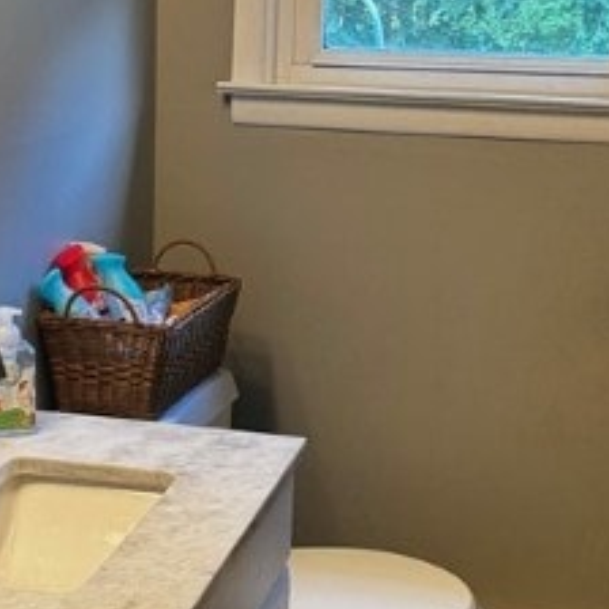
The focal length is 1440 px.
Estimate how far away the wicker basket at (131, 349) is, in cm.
239.8
